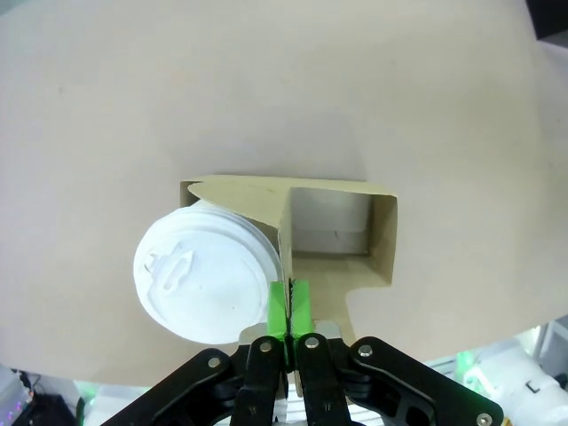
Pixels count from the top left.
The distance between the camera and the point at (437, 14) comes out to 0.32 m.
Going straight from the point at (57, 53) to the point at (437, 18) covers 0.49 m.
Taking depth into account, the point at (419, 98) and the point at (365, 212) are 0.15 m apart.
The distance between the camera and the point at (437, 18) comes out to 0.32 m.
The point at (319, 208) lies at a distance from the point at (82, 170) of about 0.29 m.
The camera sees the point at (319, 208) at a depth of 0.36 m.
